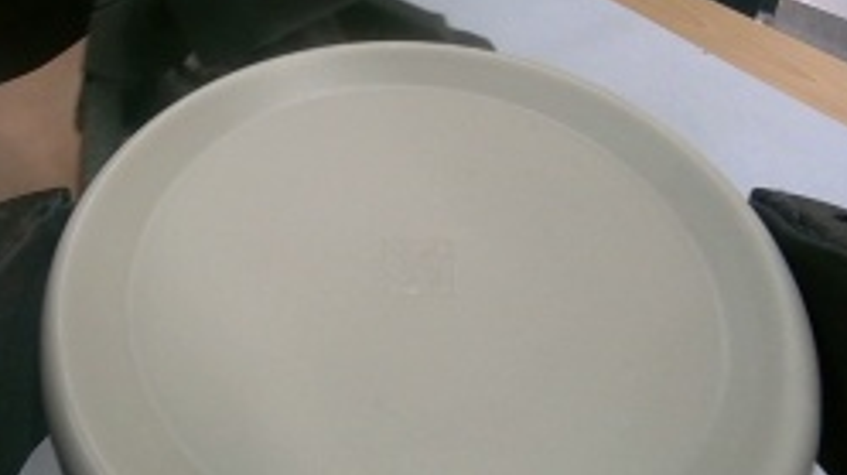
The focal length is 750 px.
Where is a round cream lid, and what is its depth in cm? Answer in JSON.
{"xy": [428, 319], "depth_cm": 7.2}
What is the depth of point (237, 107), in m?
0.090
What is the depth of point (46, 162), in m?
0.209
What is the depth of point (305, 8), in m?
0.152
